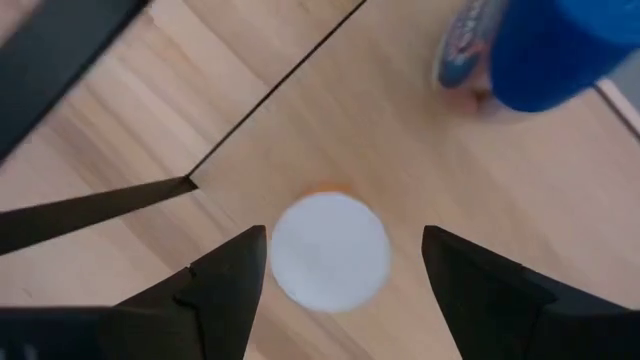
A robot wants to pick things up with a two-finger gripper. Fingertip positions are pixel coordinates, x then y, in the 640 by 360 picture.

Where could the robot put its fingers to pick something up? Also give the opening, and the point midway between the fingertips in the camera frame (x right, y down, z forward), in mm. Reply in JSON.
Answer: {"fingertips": [[256, 241], [400, 226]], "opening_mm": 67, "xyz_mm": [5, 24, 151]}

